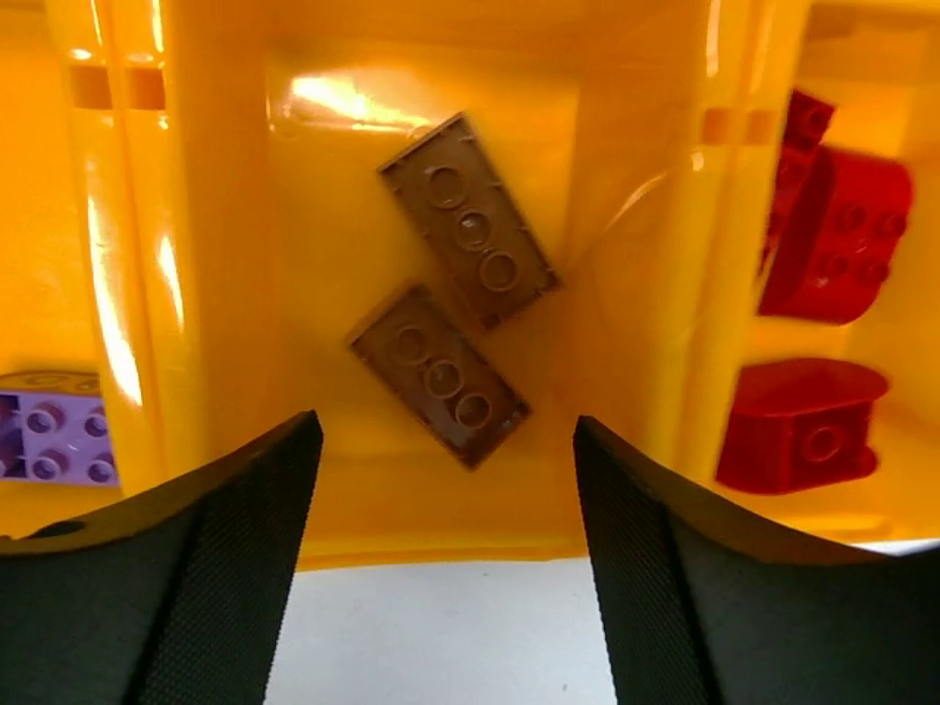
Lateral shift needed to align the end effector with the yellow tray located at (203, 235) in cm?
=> left: 5.0
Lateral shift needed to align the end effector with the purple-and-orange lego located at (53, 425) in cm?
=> left: 12.0
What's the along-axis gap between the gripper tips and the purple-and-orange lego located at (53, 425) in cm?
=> 1.1
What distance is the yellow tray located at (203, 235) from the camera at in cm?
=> 12.0
